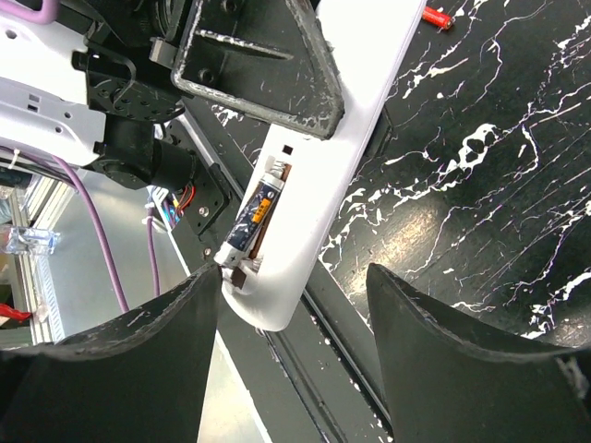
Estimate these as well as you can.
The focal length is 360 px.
Q: For the battery located at 233,251, what's the left/right correction for the gripper? Give it in metres. Number only. Positive means left.
A: 0.025
Q: If the gripper moves 0.02 metres in the direction it points, is it still short of the battery located at 233,251, or not?
A: no
